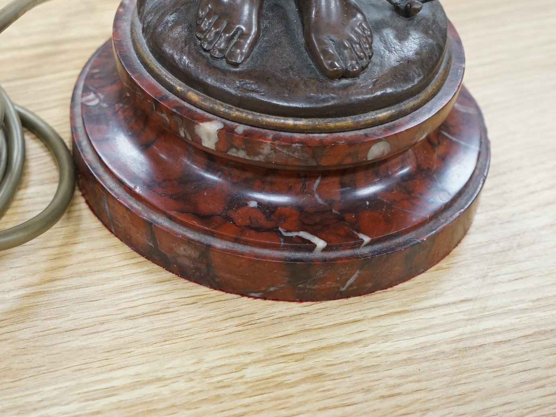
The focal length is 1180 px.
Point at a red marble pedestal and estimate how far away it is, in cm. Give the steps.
Pixel: (274, 184)
Edge pixels: (75, 155), (473, 209)
Apparent span = √((473 - 75)² + (209 - 155)²) = 402 px
Actual span ≈ 13.3 cm
Depth = focal length × actual span / apparent span = 1180 × 13.3 / 402 = 39.0 cm
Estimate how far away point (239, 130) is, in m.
0.38
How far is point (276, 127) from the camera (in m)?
0.37
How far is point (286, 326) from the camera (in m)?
0.38
